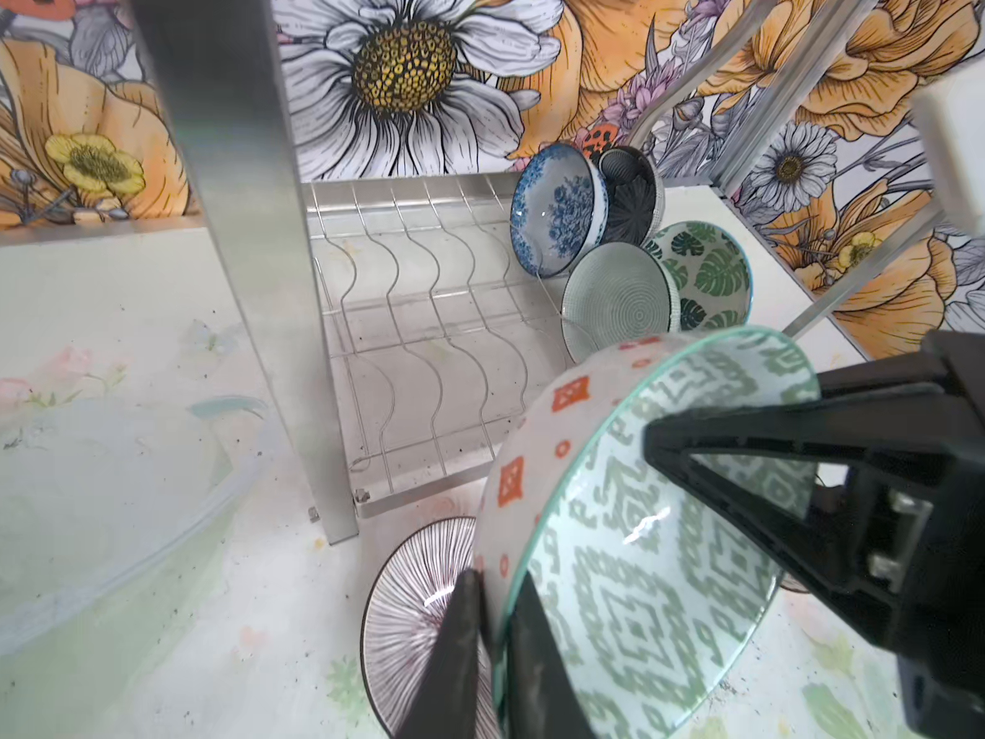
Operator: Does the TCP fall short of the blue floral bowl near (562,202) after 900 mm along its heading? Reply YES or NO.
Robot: NO.
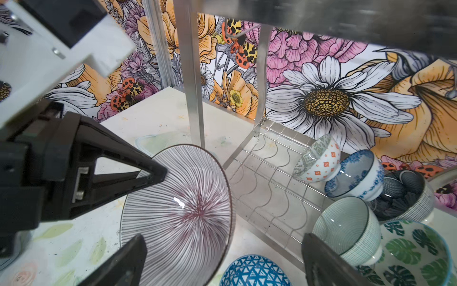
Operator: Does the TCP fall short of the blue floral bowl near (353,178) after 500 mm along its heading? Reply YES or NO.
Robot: NO.
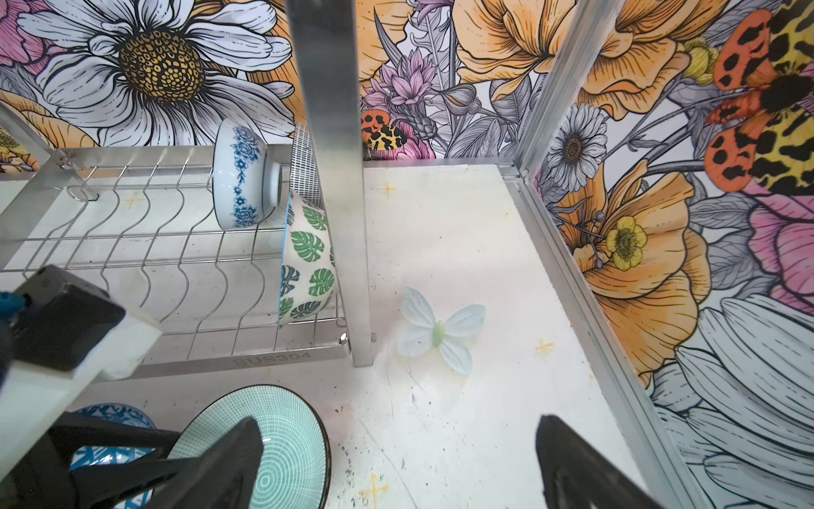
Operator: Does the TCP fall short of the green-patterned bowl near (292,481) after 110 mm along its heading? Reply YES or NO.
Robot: NO.
